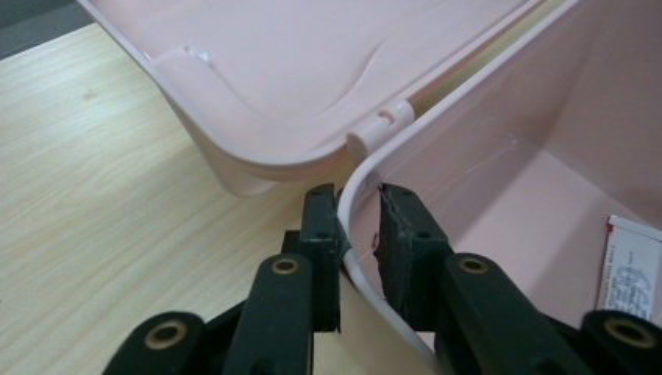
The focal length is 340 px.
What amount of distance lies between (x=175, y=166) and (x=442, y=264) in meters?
0.21

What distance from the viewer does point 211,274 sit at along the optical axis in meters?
0.20

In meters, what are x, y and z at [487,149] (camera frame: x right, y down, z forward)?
(0.108, -0.027, 0.232)

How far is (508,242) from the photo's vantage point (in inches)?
8.36

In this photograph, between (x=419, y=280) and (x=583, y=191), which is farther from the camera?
(x=583, y=191)

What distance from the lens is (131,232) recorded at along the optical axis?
0.21 metres

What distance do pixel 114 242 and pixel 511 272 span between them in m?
0.24

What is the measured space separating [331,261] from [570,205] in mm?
221

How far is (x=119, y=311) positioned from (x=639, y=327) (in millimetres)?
220

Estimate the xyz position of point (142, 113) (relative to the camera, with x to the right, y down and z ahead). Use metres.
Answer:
(-0.144, -0.057, 0.258)

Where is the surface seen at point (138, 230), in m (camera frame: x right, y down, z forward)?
(-0.121, 0.027, 0.212)

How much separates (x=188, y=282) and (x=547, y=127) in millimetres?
257

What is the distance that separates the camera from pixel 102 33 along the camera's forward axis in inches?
11.85

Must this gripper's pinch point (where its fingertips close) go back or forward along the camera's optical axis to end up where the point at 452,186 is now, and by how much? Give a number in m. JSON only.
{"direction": "forward", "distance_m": 0.112}

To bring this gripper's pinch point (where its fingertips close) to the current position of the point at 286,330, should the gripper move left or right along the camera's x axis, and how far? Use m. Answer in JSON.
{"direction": "left", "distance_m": 0.017}

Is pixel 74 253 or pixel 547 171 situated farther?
pixel 547 171

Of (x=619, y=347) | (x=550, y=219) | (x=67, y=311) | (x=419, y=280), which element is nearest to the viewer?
(x=619, y=347)

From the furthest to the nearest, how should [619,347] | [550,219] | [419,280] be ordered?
[550,219], [419,280], [619,347]

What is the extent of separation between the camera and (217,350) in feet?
0.21

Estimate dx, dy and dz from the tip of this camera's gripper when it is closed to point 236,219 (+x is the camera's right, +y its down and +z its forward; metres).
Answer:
(-0.071, 0.013, 0.105)

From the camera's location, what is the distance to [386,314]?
0.242 feet

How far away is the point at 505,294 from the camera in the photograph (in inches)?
2.36

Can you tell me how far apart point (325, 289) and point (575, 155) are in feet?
0.78

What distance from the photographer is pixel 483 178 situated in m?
0.23

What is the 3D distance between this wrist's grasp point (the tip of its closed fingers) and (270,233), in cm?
11.4

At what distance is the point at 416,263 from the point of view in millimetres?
75
